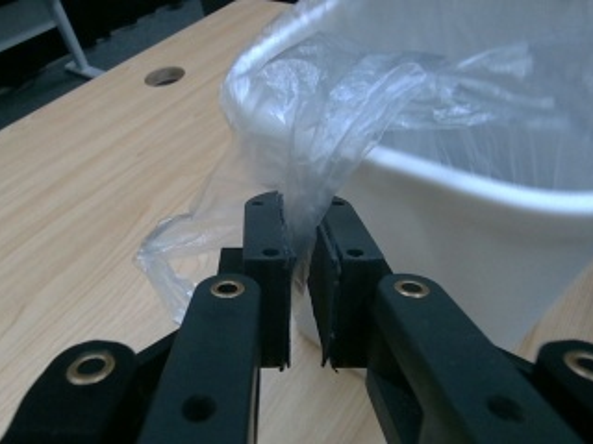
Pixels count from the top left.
### Estimate the camera's range to pixel (325, 272). Give it in cm.
approximately 8.9 centimeters

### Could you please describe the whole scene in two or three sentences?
A black two-fingered gripper is positioned around part of a clear plastic bag that lines a white bin. The bin stands on a light wood-grain tabletop with a round hole in it. A darker floor and part of a white furniture leg can be seen in the background.

### Next: the bag at (334, 102) or pixel (13, 23), which is closer to the camera?
the bag at (334, 102)

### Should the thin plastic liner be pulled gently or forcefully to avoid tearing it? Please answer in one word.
Gently

### Distance of pixel (580, 365) from the lens? Give it in cm.
approximately 6.1 centimeters

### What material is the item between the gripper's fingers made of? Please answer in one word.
Plastic

### How far does the bag at (334, 102) sit from pixel (516, 376)? Give it in cm.
approximately 7.2 centimeters

